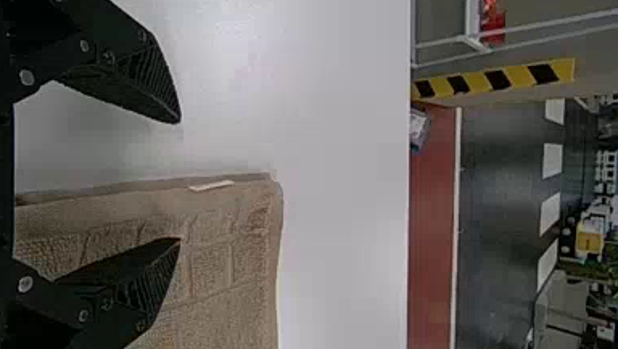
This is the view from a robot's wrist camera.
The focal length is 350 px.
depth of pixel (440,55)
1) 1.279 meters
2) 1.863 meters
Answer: 2)
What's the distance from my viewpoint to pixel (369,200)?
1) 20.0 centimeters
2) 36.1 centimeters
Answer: 2)
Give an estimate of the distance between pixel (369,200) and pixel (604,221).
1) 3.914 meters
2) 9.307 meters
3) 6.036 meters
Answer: 2)
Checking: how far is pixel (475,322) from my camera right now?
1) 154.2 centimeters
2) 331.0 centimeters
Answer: 2)
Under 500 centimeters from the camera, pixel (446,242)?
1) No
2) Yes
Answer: 2)
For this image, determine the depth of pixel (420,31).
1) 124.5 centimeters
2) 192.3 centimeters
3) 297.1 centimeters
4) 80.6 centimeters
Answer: 2)
